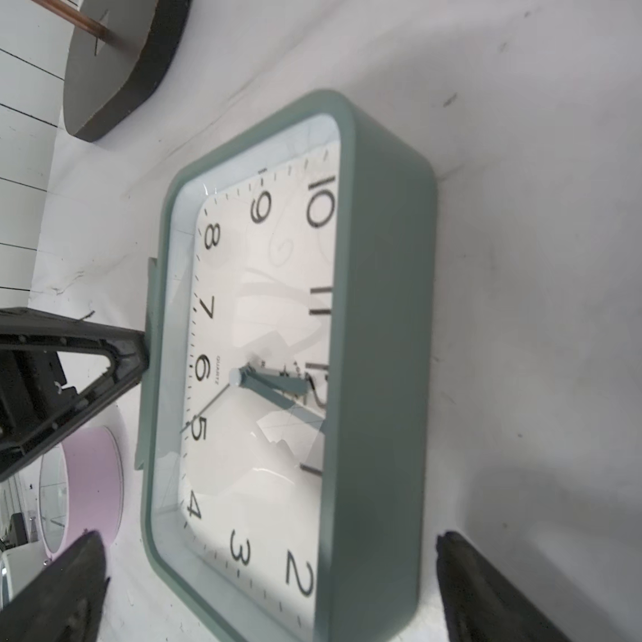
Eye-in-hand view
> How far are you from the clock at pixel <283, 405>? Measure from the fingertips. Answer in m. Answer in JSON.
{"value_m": 0.036}
